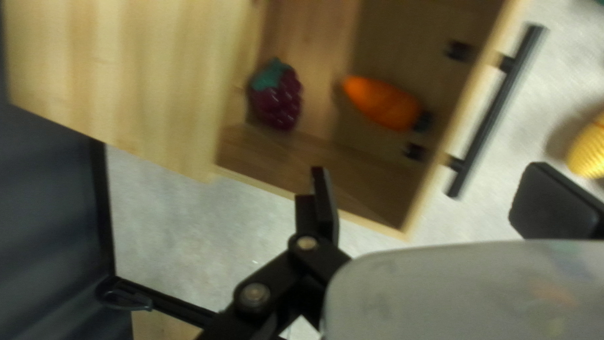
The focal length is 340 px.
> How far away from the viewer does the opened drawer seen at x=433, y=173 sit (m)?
0.199 m or so.
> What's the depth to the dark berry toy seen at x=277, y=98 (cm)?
32.4 cm from the camera.
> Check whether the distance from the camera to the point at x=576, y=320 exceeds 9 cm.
no
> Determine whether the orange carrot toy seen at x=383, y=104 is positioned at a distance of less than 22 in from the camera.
yes
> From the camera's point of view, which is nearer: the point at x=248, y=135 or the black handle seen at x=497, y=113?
The black handle seen at x=497, y=113 is closer.
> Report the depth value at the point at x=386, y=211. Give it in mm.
Roughly 228 mm from the viewpoint.
